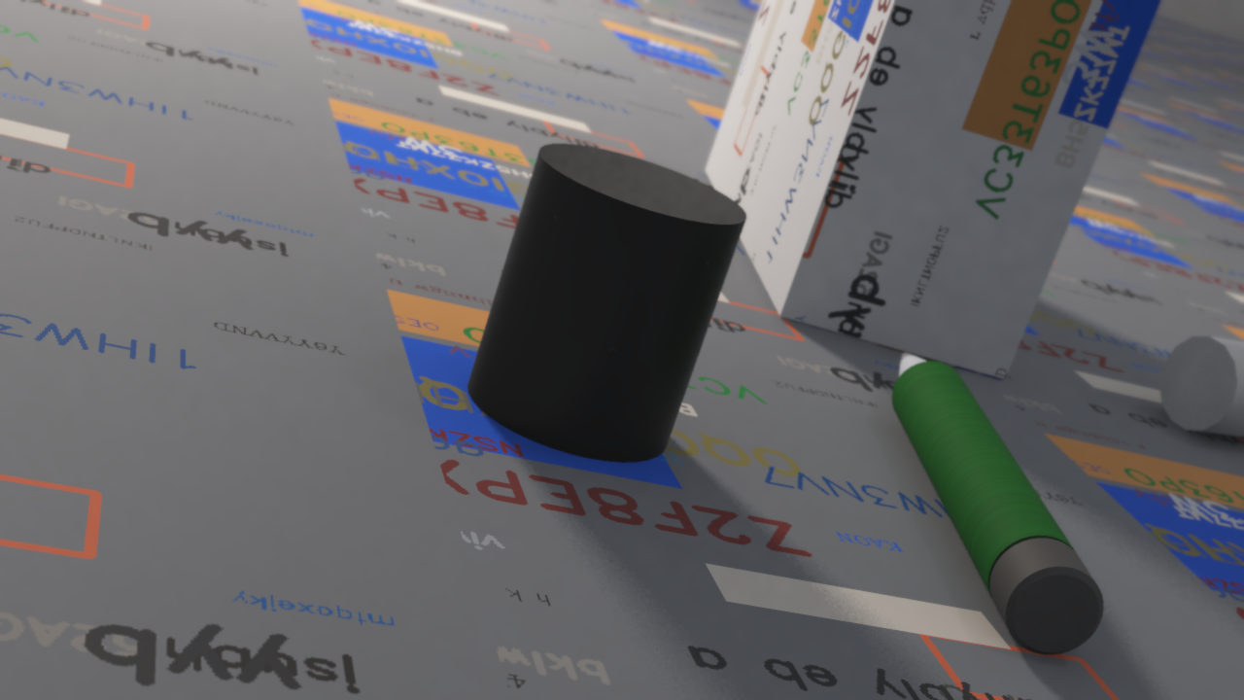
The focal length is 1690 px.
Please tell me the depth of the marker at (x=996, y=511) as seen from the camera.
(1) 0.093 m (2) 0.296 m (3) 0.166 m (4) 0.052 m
(2) 0.296 m
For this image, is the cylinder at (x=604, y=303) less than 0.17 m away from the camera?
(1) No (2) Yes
(1) No
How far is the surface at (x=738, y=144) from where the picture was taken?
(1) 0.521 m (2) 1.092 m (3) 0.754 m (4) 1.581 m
(1) 0.521 m
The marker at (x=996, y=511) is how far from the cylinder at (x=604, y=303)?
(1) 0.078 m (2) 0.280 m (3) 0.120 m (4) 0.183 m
(1) 0.078 m
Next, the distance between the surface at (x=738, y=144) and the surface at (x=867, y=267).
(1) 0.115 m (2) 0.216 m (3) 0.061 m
(1) 0.115 m
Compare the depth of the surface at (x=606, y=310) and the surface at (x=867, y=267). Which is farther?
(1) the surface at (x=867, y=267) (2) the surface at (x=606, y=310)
(1) the surface at (x=867, y=267)
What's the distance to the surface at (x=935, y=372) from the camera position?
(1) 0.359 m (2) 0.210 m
(1) 0.359 m
